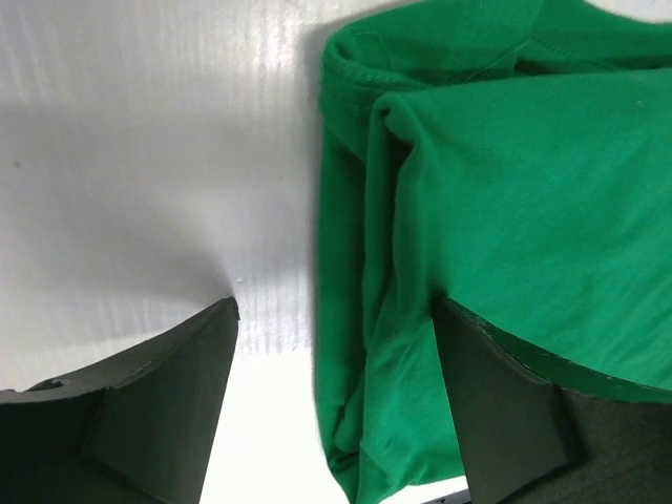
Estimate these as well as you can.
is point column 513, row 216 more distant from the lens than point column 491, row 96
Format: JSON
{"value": true}
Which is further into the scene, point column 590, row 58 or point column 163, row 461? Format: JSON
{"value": "point column 590, row 58"}
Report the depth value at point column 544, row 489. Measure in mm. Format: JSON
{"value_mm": 75}
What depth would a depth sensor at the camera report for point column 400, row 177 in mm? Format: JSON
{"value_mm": 124}
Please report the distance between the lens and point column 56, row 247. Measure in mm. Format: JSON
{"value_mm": 128}
